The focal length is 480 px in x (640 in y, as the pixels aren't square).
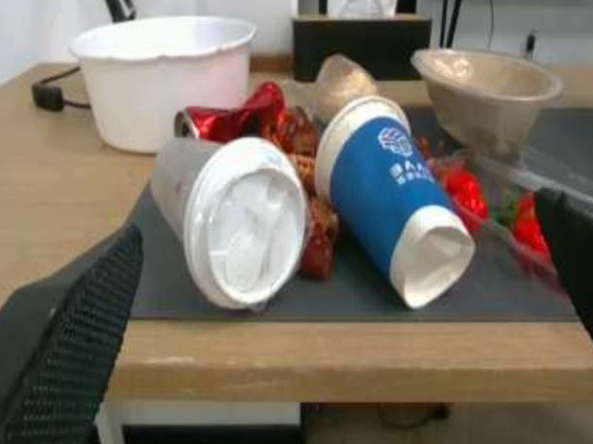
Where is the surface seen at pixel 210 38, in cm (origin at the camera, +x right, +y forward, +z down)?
(-11.8, 65.2, -19.3)

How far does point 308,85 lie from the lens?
752mm

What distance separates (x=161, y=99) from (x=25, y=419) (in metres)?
0.449

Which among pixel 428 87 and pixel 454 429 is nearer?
pixel 428 87

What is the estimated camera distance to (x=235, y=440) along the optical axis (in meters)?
1.165

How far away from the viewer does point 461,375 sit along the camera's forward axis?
10.99 inches

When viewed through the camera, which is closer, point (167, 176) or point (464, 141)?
point (167, 176)

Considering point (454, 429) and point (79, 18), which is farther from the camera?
point (454, 429)

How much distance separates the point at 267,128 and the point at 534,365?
11.94 inches

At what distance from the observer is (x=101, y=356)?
0.312 feet

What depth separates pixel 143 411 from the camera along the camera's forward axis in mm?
1140

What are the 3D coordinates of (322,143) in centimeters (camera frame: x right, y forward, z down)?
(2.2, 36.3, -4.5)

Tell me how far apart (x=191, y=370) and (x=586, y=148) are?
0.477 metres

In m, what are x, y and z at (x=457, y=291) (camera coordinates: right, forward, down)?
(0.114, 0.332, 0.037)

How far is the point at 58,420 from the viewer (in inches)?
3.16

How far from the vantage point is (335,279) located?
0.343 meters

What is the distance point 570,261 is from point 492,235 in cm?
25.4

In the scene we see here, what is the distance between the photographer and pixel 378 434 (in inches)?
47.37

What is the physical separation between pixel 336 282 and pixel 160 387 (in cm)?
13.0

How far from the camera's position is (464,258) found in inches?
12.53

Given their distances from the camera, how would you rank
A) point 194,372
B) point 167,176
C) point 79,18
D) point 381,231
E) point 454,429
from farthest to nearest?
point 454,429, point 79,18, point 167,176, point 381,231, point 194,372

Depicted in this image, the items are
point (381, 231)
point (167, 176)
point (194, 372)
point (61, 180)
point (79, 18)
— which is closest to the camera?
point (194, 372)

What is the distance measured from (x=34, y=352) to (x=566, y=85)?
0.823 metres
